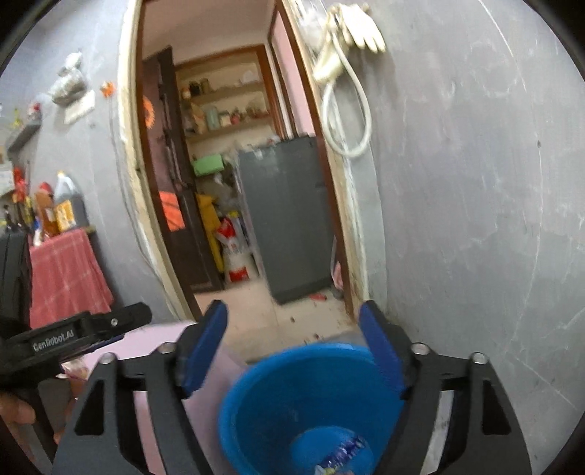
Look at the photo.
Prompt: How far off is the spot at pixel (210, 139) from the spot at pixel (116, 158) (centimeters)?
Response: 136.5 cm

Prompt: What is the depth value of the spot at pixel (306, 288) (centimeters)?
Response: 126.2 cm

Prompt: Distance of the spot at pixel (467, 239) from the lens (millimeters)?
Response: 410 mm

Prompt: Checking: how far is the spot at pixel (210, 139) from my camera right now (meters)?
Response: 1.777 m

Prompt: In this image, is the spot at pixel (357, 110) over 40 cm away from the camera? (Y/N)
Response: Y

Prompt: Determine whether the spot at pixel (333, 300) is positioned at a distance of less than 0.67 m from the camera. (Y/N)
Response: N

